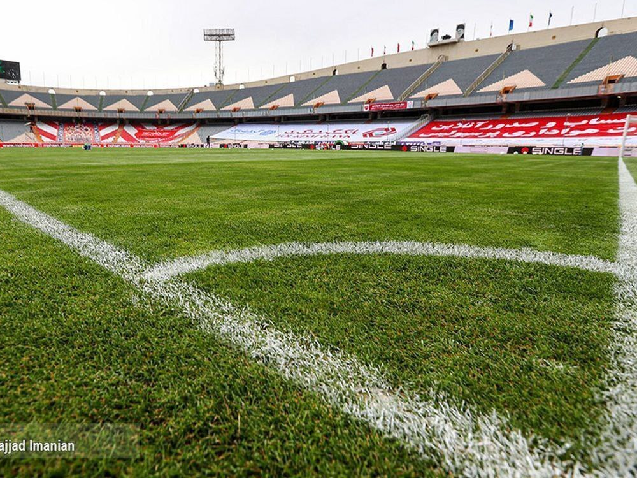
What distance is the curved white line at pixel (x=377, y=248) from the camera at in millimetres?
1153
